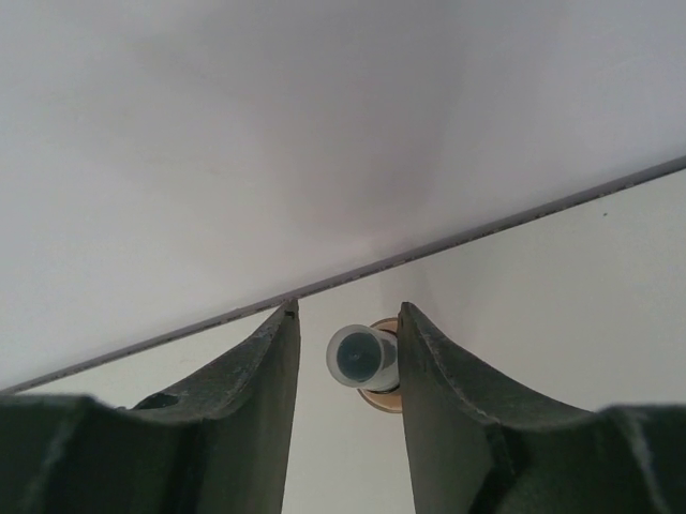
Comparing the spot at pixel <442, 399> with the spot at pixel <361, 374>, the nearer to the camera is the spot at pixel <442, 399>.
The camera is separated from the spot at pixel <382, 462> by 22 centimetres.
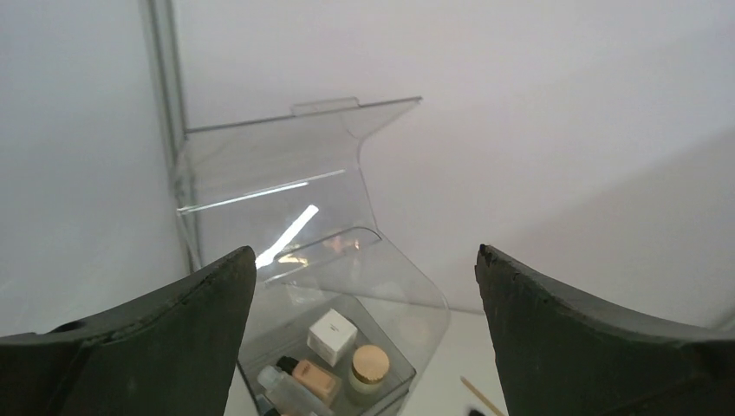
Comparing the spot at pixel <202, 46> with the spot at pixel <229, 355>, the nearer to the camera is the spot at pixel <229, 355>.
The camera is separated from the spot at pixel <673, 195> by 66 centimetres.
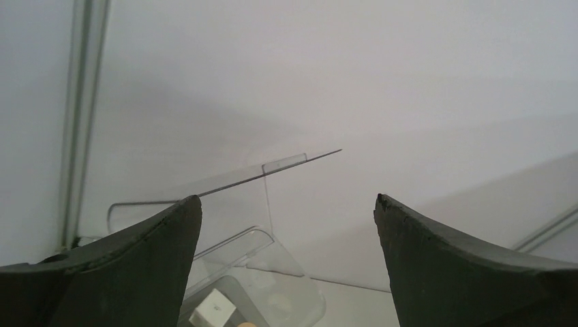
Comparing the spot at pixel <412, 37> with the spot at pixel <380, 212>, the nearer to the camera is the spot at pixel <380, 212>.
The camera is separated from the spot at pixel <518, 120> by 61 centimetres.
